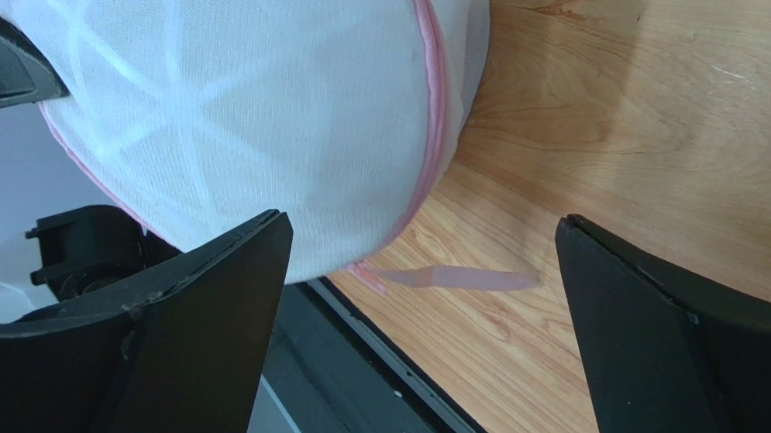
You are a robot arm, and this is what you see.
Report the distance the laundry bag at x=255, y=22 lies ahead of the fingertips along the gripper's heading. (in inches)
1.9 inches

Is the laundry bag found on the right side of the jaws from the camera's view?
no

